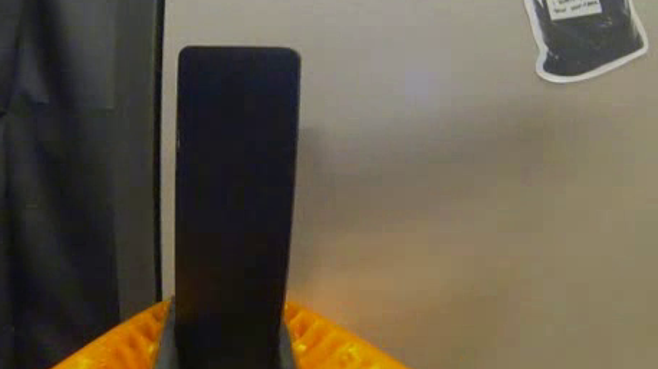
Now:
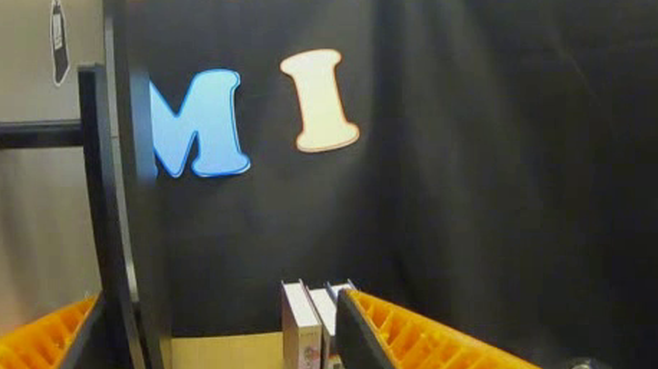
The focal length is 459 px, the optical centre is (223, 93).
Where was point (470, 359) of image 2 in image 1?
on the gripper
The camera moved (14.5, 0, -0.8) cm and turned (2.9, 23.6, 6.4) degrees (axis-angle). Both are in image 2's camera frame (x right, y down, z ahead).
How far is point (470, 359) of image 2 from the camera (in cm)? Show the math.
Match in image 1: it moves with the camera, so can't triangulate
Depth ≈ 8.2 cm
